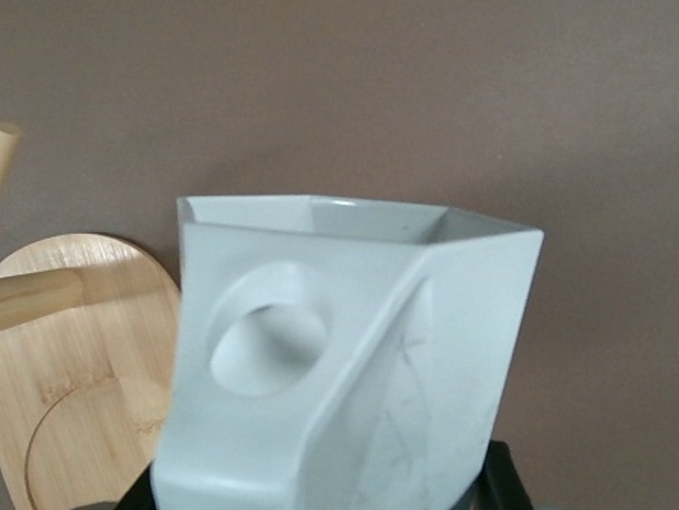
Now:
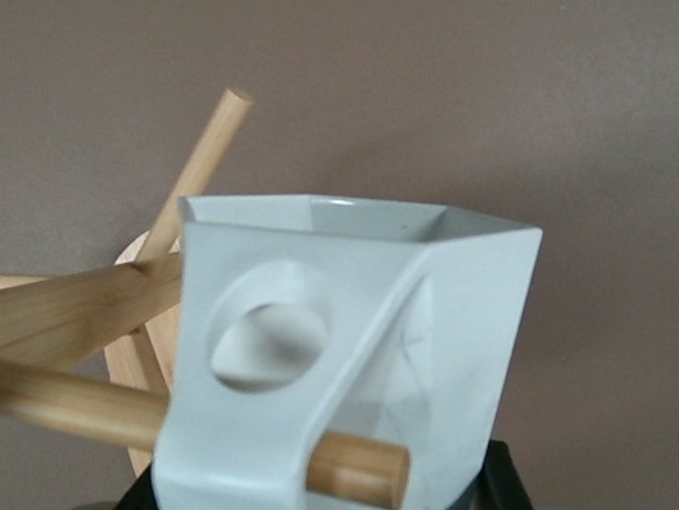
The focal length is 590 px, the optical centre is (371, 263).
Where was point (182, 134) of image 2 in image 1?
[47, 157]
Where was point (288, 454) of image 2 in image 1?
moved
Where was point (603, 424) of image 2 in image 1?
hidden
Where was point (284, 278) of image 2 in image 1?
moved
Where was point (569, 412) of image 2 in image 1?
hidden
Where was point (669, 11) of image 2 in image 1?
[527, 25]
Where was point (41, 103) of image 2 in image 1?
out of view
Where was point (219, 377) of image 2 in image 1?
moved
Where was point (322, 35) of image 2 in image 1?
[183, 57]
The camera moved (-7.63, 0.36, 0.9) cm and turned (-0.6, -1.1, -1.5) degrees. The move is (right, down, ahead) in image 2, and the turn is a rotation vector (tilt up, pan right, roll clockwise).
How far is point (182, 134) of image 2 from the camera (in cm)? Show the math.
Match in image 1: (47, 157)
Lens distortion: small
With the camera's turn undone = (47, 157) rotated by (0.6, 1.1, 1.5) degrees = (64, 143)
Shift in x = 64 - 182 = -118 px
Pixels from centre = 64 - 371 = -307 px
Depth = (focal length * move right - pixels from centre * move ahead) / shift = (590 * (-7.63) - (-307) * 0.9) / (-118) = (-4501.7 - (-276.3)) / (-118) = -4225.4 / (-118) = 35.8 cm
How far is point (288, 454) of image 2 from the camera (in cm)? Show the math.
Match in image 1: it moved, so can't triangulate
Estimated depth ≈ 8.6 cm
